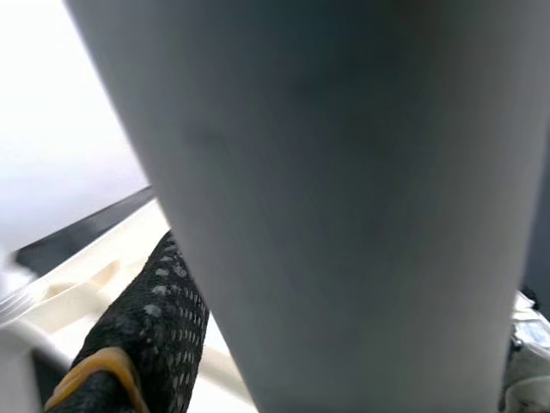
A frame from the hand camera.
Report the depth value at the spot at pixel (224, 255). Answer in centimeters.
It's roughly 5.9 centimeters from the lens.

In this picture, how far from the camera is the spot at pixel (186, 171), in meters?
It's roughly 0.059 meters from the lens.

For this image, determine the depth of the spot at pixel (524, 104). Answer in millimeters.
It's roughly 65 millimeters from the lens.

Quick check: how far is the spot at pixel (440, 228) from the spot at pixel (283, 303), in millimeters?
I'd say 32 millimeters.

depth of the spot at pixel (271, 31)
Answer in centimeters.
Roughly 3.6 centimeters.

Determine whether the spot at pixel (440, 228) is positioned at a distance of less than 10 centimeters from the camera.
Yes.

